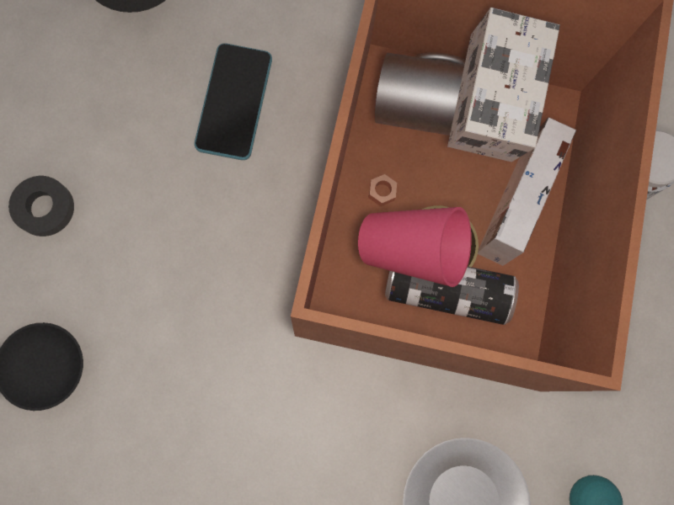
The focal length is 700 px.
At what distance from the camera does the phone at pixel [233, 102] appear? Round it. Seen from the camera, the phone at pixel [233, 102] lies at a depth of 89 centimetres.
Estimate the camera's range to the bowl at pixel [40, 366]. Round it. The bowl at pixel [40, 366] appears at a camera distance of 82 centimetres.
Is the box at pixel [504, 85] farther from the camera than the spot at pixel [566, 193], or is it the other way around? When the box at pixel [504, 85] and the spot at pixel [566, 193] are compared by camera distance, the farther is the spot at pixel [566, 193].
The spot at pixel [113, 321] — depth? Round it. The depth of the spot at pixel [113, 321] is 84 centimetres.
Which is nearer in depth, the spot at pixel [569, 116] or the can at pixel [462, 299]? In the depth comparison of the spot at pixel [569, 116] and the can at pixel [462, 299], the closer one is the can at pixel [462, 299].
Any idea how far the spot at pixel [671, 199] is from the phone at pixel [233, 102]? Round it. In the real scene, the spot at pixel [671, 199] and the phone at pixel [233, 102] are separated by 57 centimetres, point to point.
